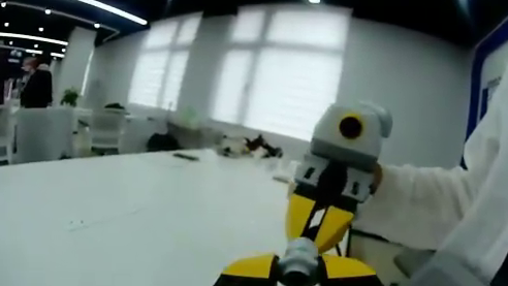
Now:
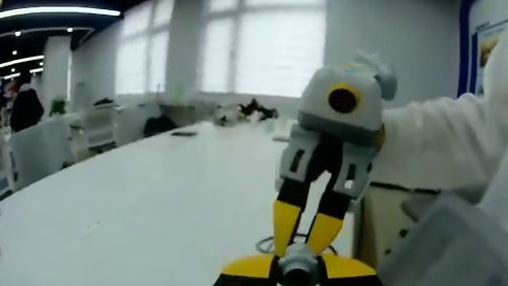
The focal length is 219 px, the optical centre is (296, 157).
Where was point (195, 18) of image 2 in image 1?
[217, 44]
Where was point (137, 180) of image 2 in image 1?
[131, 191]
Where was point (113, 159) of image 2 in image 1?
[113, 164]
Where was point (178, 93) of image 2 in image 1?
[188, 115]
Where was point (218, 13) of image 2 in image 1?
[239, 44]
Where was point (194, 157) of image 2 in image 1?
[192, 182]
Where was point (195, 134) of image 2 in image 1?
[197, 159]
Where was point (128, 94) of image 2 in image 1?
[140, 105]
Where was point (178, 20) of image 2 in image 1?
[200, 42]
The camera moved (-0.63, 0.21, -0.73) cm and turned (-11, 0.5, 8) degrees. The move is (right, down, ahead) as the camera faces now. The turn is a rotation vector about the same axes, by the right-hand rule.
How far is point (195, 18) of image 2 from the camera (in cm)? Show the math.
In image 1: (217, 44)
Lens distortion: too large to triangulate
Depth by eye ≈ 229.9 cm
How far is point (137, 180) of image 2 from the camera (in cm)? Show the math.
In image 1: (131, 191)
Lens distortion: too large to triangulate
Depth by eye ≈ 62.1 cm
